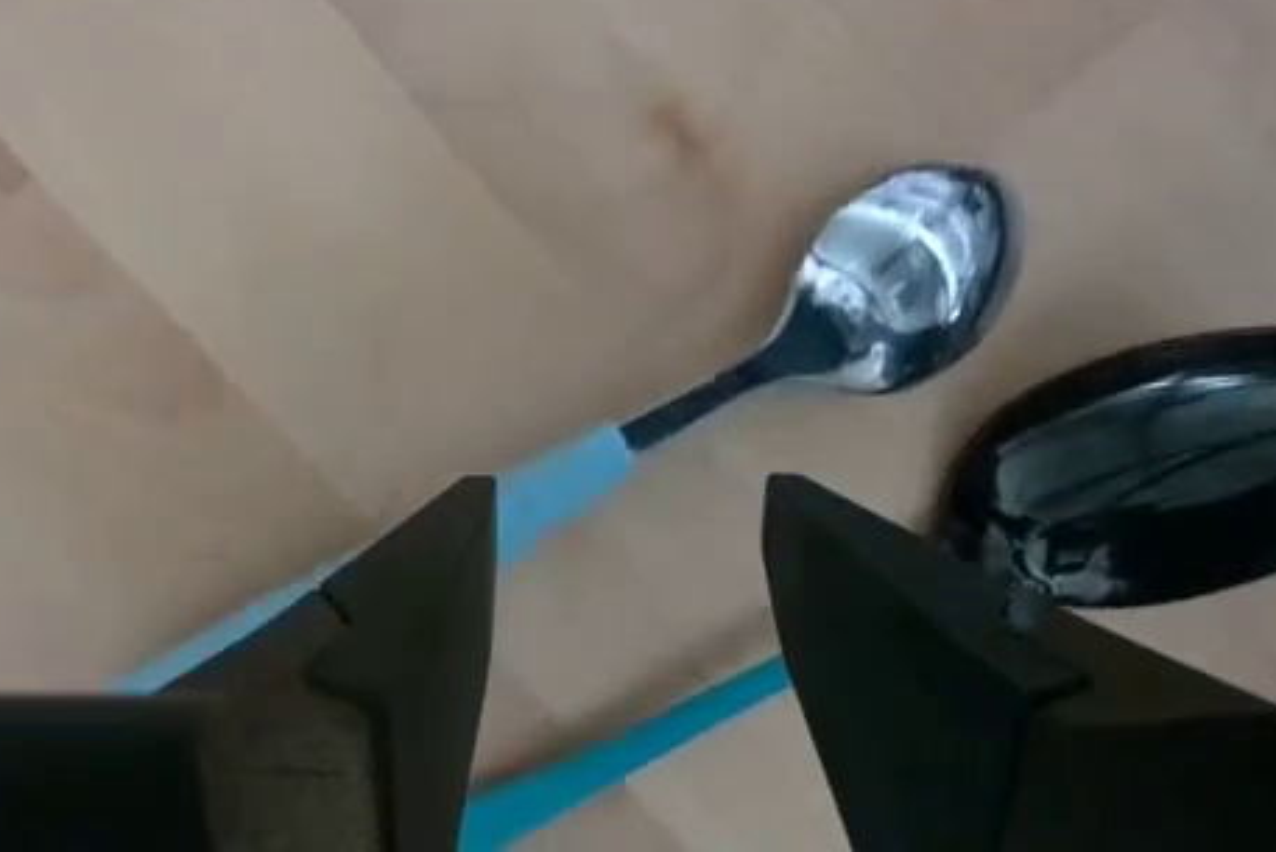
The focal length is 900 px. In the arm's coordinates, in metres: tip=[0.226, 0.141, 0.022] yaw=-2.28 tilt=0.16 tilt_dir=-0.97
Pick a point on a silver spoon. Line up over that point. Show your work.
Silver spoon: at (906, 275)
Spot straight below the gripper: (610, 452)
Error right in the image ≈ 0.040 m
Error up in the image ≈ 0.025 m
Image right, in the arm's axes = (cos(yaw), sin(yaw)) = (cos(-2.28), sin(-2.28)) = (-0.651, -0.759)
Image up, in the arm's axes = (-sin(yaw), cos(yaw)) = (0.759, -0.651)
Move = error right × image right + error up × image up = 0.040 × (-0.651, -0.759) + 0.025 × (0.759, -0.651) = (-0.007, -0.047) m
Target = tip + move = (0.226, 0.141) + (-0.007, -0.047) = (0.219, 0.094) m
Distance to move = √((-0.007)² + (-0.047)²) = 0.048 m
Lined up already (within 0.02 m)? 0.048 ≥ 0.02, so no
